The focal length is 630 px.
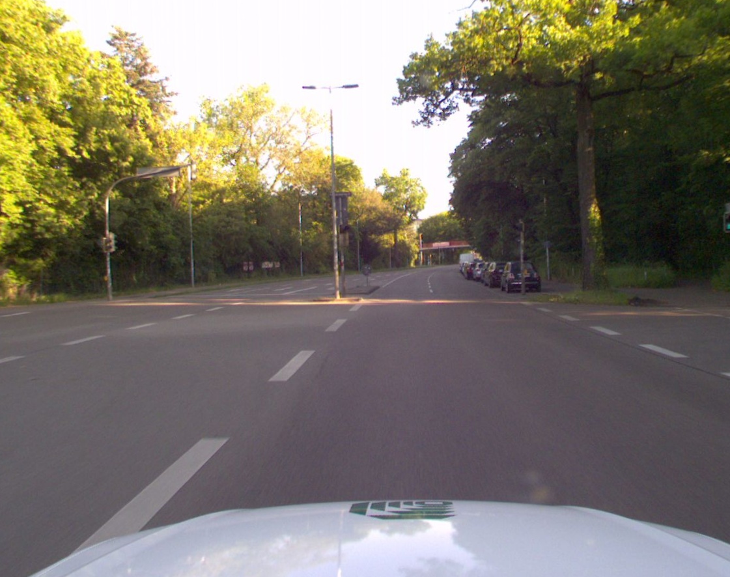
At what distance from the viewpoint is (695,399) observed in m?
6.72

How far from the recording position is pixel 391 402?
7.04m

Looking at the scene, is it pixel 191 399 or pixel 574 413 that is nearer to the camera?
pixel 574 413

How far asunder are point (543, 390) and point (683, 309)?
460 inches

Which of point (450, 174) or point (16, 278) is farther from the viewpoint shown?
point (450, 174)

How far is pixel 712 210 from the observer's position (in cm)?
3061

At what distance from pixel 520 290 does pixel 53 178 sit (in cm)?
2187

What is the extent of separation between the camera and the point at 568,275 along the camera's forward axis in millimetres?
36707

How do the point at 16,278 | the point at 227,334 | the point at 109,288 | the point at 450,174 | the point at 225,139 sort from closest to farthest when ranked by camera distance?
the point at 227,334, the point at 16,278, the point at 109,288, the point at 450,174, the point at 225,139

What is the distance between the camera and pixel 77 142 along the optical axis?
33790 millimetres

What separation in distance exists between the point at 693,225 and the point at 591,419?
120 feet

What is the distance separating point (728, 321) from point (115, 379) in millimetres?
12678

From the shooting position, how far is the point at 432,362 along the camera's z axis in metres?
9.71

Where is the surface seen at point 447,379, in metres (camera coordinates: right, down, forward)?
(1.10, 1.17, 8.27)

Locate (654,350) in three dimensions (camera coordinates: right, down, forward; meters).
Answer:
(4.82, 1.01, 10.31)

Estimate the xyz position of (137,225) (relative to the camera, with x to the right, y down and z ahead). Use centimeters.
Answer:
(-1271, -357, 3598)

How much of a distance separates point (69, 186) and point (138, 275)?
9.89 meters

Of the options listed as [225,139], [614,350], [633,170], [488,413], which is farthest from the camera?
[225,139]

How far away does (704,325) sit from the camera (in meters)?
13.4

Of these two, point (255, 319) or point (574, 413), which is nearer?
point (574, 413)

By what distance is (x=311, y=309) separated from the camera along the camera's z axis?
20.7m

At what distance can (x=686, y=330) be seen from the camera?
12786 millimetres

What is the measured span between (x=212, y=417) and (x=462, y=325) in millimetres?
9102
